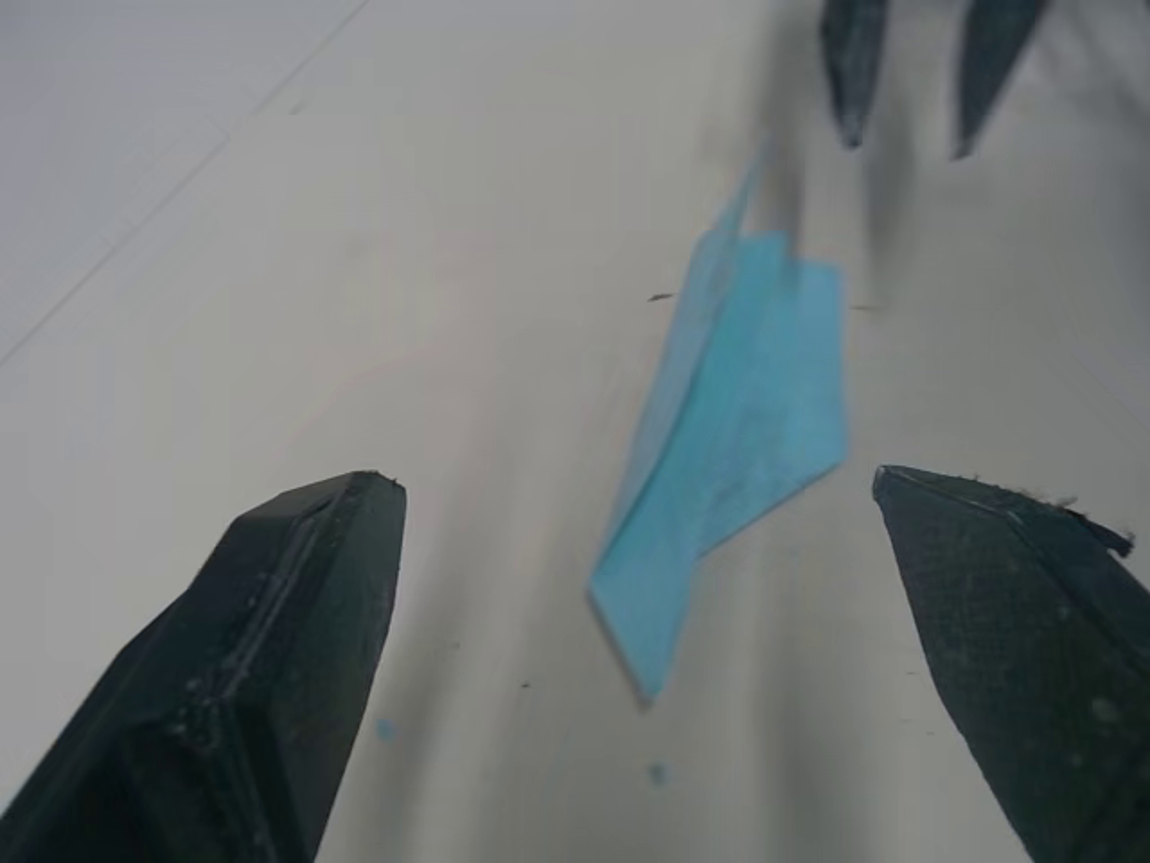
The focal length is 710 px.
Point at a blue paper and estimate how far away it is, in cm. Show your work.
Pixel: (744, 414)
Opposite edges: (644, 412), (825, 471)
Span in the image = sqrt((825 - 644)^2 + (471 - 412)^2) = 190 px
Actual span ≈ 4.7 cm
Distance = focal length * actual span / span in the image = 710 * 4.7 / 190 = 17.6 cm
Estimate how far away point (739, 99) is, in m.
0.250
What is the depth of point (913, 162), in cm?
21.9
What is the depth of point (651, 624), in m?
0.153
